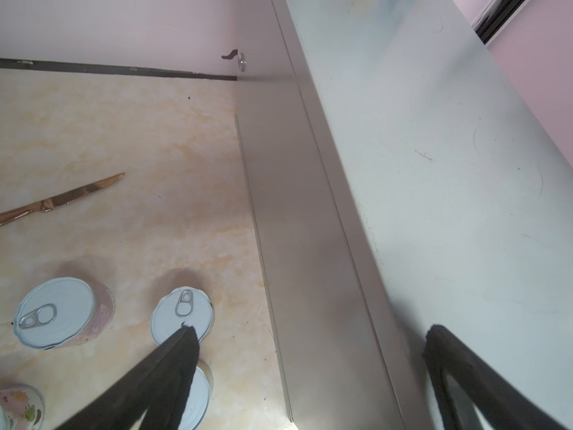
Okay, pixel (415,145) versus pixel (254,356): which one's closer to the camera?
pixel (415,145)
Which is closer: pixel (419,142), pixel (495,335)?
pixel (495,335)
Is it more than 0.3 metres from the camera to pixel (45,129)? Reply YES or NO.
YES.
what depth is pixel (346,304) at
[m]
0.139
